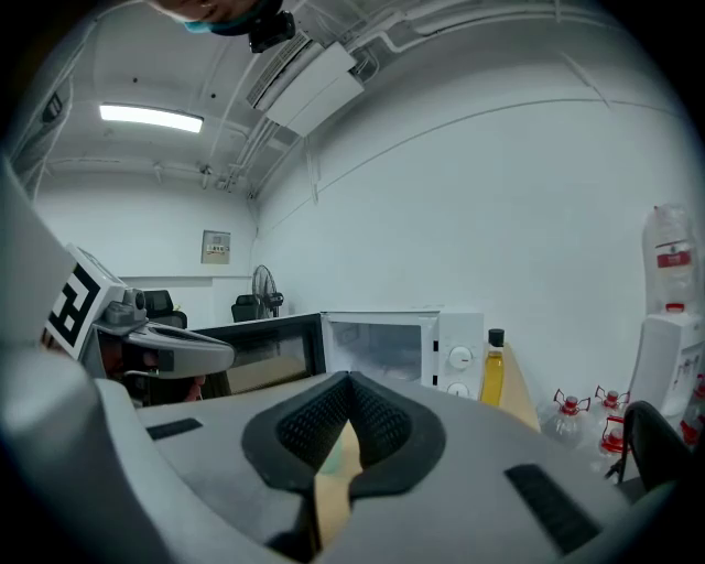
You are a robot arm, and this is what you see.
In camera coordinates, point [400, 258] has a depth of 996 mm.
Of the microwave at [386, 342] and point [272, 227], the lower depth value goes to the microwave at [386, 342].
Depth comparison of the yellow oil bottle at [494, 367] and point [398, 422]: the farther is the yellow oil bottle at [494, 367].
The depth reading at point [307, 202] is 1574 mm.
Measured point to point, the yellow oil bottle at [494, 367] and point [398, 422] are 340 mm apart.
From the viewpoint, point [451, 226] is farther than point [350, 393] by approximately 705 mm.
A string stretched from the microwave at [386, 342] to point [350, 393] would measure 608 mm.
